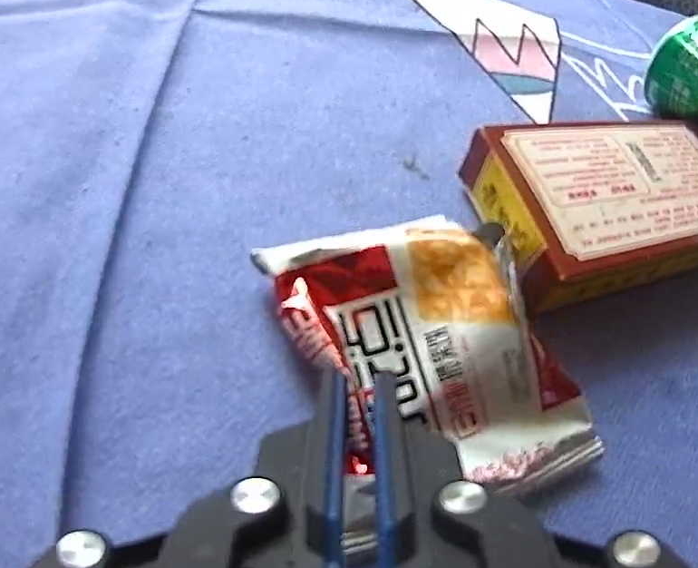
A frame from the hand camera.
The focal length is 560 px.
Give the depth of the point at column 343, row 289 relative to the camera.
Approx. 13.0 cm.
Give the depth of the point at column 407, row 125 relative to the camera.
Approx. 20.2 cm.
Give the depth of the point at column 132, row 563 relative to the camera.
Approx. 7.1 cm.
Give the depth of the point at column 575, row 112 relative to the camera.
Approx. 22.5 cm.
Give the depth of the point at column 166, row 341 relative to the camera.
Approx. 13.6 cm.
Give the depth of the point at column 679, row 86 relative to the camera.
Approx. 19.6 cm.
